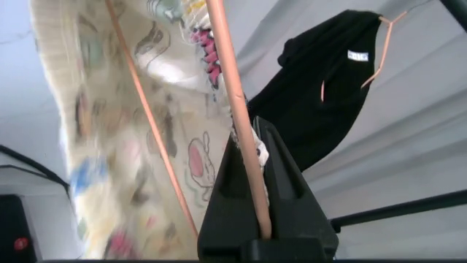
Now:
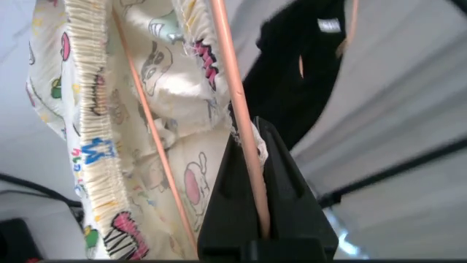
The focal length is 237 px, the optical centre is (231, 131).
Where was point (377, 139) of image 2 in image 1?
[380, 172]
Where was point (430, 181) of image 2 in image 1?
[428, 222]
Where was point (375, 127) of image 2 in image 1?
[380, 159]
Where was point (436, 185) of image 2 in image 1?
[434, 228]
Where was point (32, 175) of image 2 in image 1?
[33, 153]
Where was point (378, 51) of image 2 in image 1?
[394, 85]
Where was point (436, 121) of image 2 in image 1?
[443, 163]
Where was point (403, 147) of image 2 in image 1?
[405, 183]
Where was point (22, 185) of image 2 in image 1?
[22, 161]
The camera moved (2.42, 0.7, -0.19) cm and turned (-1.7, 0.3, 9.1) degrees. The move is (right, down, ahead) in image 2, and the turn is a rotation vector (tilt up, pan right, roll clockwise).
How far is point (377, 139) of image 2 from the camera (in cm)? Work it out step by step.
Same point in image 1: (380, 172)
Lens distortion: small
With the camera's turn undone = (380, 172) rotated by (1.7, -0.3, -9.1) degrees = (382, 141)
Disparity in x = 382 - 377 = 5 px, too small to triangulate
Depth by eye ≈ 115.2 cm
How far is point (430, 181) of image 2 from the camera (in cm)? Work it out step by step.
Same point in image 1: (428, 222)
Lens distortion: too large to triangulate
Depth by eye ≈ 107.2 cm
